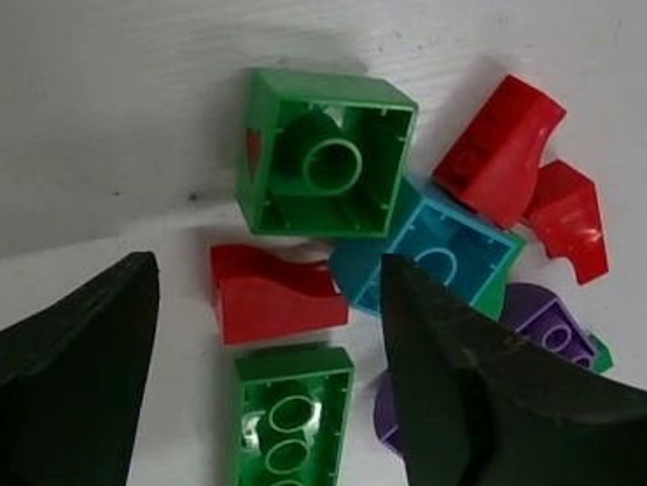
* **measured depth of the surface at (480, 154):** 0.168 m
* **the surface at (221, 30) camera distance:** 0.143 m
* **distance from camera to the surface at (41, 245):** 0.155 m
